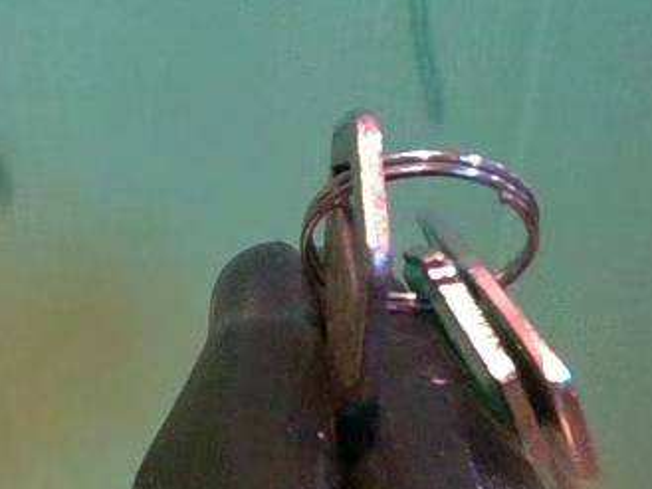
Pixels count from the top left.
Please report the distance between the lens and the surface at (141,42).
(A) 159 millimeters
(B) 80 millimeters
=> (A) 159 millimeters
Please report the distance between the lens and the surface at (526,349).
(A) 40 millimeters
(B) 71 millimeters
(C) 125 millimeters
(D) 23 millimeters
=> (B) 71 millimeters
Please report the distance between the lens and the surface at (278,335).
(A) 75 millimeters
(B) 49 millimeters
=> (A) 75 millimeters
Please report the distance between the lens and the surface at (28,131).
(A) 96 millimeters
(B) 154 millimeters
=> (B) 154 millimeters
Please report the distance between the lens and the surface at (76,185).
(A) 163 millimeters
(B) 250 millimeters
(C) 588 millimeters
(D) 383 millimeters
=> (A) 163 millimeters
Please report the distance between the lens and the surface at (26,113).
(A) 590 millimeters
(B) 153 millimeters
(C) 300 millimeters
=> (B) 153 millimeters
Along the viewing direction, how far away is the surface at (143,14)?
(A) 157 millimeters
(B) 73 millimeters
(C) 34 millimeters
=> (A) 157 millimeters
